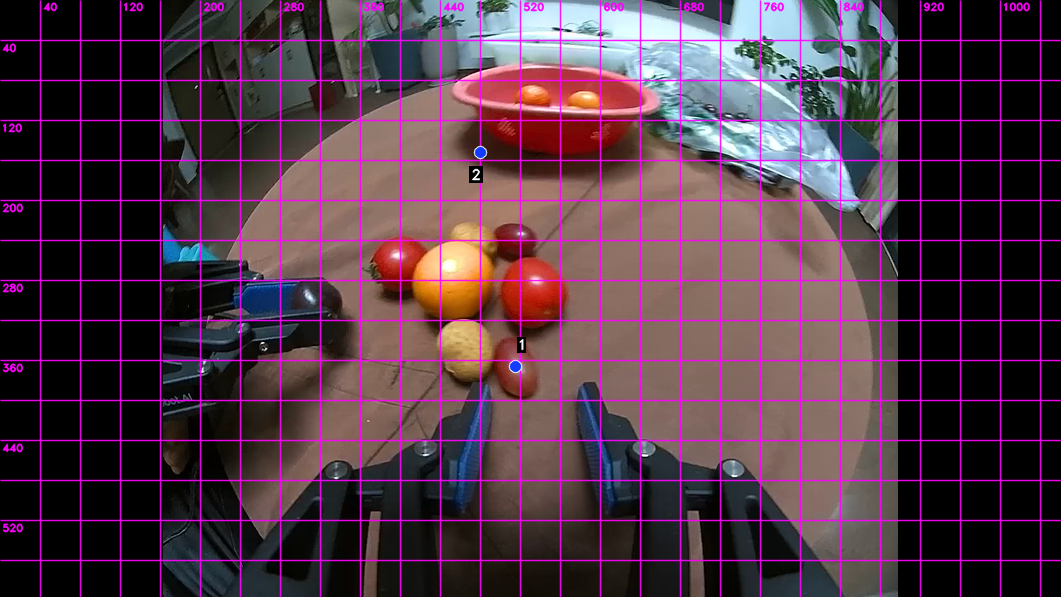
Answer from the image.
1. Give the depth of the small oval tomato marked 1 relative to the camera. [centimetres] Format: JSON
{"result_cm": 12.5}
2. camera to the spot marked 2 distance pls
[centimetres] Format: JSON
{"result_cm": 25.7}
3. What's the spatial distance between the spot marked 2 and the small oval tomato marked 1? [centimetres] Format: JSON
{"result_cm": 21.4}
